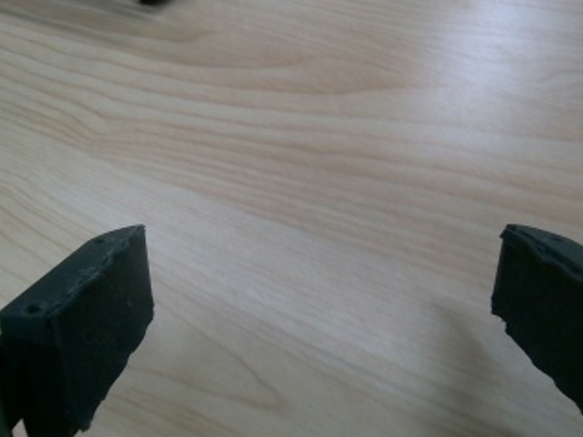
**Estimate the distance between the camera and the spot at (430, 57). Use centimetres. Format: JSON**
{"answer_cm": 17.2}

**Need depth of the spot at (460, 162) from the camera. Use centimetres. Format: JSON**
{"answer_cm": 14.1}

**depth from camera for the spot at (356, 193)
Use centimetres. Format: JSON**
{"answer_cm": 13.6}

